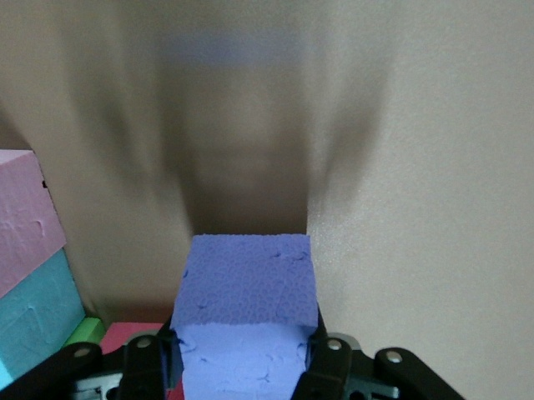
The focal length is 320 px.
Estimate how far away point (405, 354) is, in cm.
10.6
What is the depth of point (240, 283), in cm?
13.4
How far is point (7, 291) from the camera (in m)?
0.16
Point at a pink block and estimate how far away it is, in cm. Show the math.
Position in the image: (32, 235)
Opposite edges: (32, 152), (32, 271)
Size in the image = 271 - 152 = 119 px
Real size ≈ 6.4 cm
Distance = focal length × real size / size in the image = 320 × 6.4 / 119 = 17.2 cm
